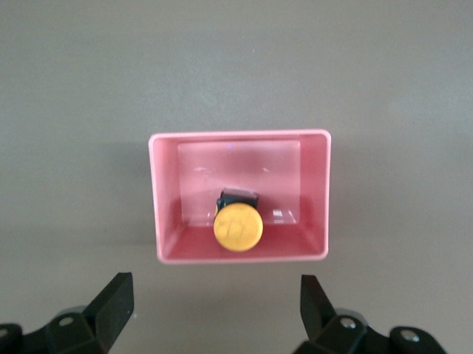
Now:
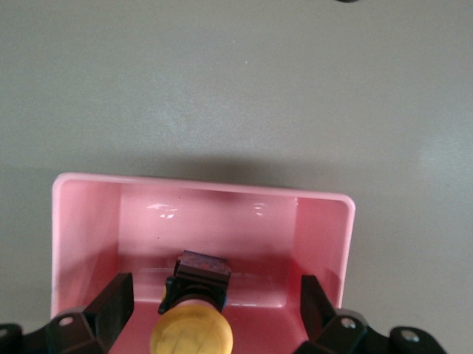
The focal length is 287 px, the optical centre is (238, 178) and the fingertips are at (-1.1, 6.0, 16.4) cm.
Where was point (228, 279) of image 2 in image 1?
[256, 198]
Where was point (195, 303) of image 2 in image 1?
[238, 204]
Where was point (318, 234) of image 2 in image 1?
[312, 162]
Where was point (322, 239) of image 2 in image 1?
[314, 165]
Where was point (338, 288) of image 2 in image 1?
[324, 201]
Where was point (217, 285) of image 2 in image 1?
[250, 201]
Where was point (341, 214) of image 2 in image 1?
[323, 144]
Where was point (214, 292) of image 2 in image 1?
[248, 202]
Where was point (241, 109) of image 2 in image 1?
[253, 84]
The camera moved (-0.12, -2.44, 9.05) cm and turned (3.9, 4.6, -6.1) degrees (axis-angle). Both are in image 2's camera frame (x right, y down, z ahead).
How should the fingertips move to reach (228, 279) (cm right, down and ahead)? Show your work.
In image 1: (256, 198)
Lens distortion: small
With the camera's turn undone = (256, 198) rotated by (-3.9, -4.6, 6.1) degrees = (230, 218)
Parallax in y = 218 − 279 = -61 px
Pixels from centre = 218 − 178 = 40 px
Depth = (focal length × move down − pixels from centre × move ahead) / parallax = (287 × (-2.44) − 40 × 9.05) / (-61) = (-700.28 − 362) / (-61) = -1062.28 / (-61) = 17.4 cm
Right of the camera = (x − centre x) × depth / focal length = (228 − 238) × 17.4 / 287 = -0.6 cm
Down from the camera = (y − centre y) × depth / focal length = (279 − 178) × 17.4 / 287 = 6.1 cm
From the fingertips = (right, down, depth) − fingertips = (-0.6, 6.1, 17.4) − (-1.1, 6.0, 16.4) = (0.5, 0.1, 1.0) cm
Between the fingers? maybe
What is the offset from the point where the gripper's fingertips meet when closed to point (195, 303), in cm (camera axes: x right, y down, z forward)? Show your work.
In image 1: (238, 204)
Lens distortion: small
With the camera's turn undone = (238, 204) rotated by (-3.9, -4.6, 6.1) degrees = (211, 223)
Parallax in y = 223 − 303 = -80 px
Pixels from centre = 223 − 178 = 45 px
Depth = (focal length × move down − pixels from centre × move ahead) / parallax = (287 × (-2.44) − 45 × 9.05) / (-80) = (-700.28 − 407.25) / (-80) = -1107.53 / (-80) = 13.8 cm
Right of the camera = (x − centre x) × depth / focal length = (195 − 238) × 13.8 / 287 = -2.1 cm
Down from the camera = (y − centre y) × depth / focal length = (303 − 178) × 13.8 / 287 = 6.0 cm
From the fingertips = (right, down, depth) − fingertips = (-2.1, 6.0, 13.8) − (-1.1, 6.0, 16.4) = (-1.0, 0.0, -2.6) cm
Between the fingers? yes
